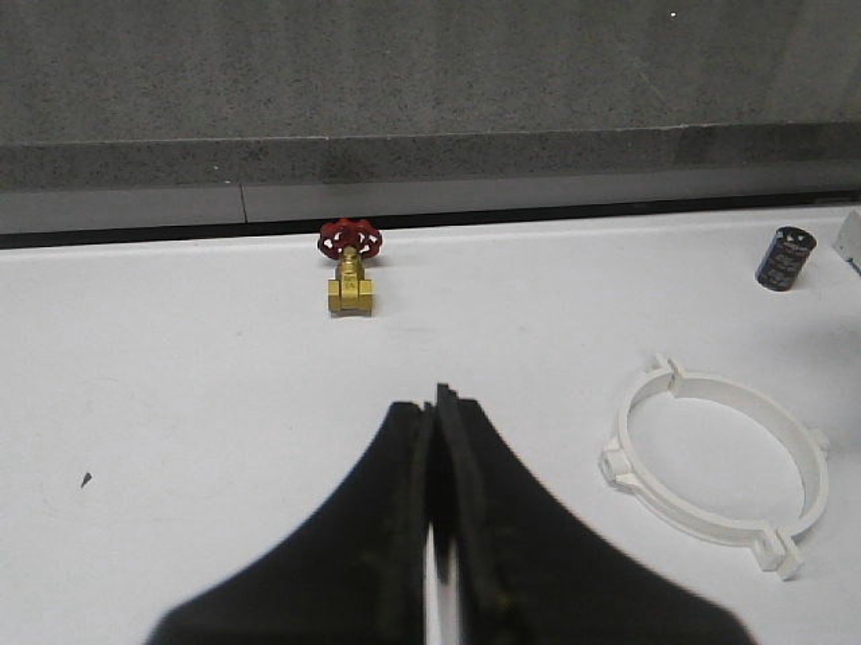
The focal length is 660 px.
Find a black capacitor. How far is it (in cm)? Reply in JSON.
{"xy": [790, 247], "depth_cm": 51.6}
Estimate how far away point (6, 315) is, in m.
0.494
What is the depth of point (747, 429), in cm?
44.6
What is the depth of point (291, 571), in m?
0.068
